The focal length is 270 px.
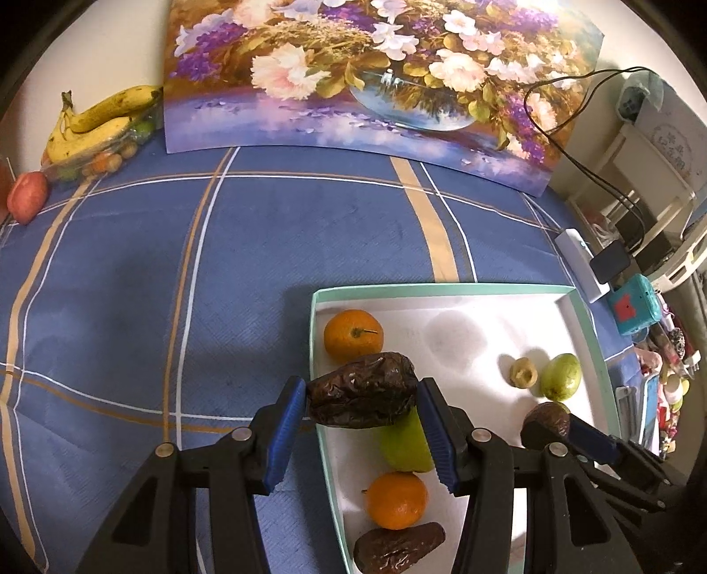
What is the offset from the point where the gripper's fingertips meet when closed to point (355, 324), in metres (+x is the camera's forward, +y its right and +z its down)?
(0.025, -0.001, -0.027)

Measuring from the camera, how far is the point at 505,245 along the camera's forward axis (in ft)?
0.888

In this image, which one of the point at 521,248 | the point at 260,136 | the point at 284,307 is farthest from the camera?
the point at 521,248

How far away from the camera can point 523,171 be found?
13.13 inches

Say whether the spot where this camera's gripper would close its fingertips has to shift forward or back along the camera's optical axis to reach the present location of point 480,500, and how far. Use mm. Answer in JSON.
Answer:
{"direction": "back", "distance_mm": 82}

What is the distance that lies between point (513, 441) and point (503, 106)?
39.6cm

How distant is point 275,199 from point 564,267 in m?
0.380

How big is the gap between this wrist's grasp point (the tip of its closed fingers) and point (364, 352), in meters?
0.026

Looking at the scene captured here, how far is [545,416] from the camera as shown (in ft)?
0.418

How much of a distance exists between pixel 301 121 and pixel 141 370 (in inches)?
11.64

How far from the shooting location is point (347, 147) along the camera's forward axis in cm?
28.9

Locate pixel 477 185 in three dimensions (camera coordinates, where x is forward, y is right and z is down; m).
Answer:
(0.327, 0.169, -0.176)

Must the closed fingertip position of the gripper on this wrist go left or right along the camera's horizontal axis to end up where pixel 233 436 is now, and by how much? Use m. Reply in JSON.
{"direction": "left", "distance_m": 0.039}

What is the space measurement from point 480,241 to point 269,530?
0.305m

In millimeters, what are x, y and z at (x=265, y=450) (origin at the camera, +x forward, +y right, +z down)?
(69, -27, 42)

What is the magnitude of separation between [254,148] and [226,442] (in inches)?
12.31

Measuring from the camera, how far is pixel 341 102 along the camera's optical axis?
243mm

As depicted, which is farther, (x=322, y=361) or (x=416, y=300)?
(x=416, y=300)

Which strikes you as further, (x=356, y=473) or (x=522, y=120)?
(x=522, y=120)

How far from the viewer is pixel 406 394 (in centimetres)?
11.5

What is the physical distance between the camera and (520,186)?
356 mm

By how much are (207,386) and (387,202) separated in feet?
0.734

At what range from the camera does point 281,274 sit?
0.623 feet

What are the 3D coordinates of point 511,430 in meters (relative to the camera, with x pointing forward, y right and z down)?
(0.173, 0.120, 0.094)

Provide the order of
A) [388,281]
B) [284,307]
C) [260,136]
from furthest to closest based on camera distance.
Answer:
[260,136] → [388,281] → [284,307]

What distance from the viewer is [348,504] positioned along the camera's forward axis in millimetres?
130

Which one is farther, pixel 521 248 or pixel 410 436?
pixel 521 248
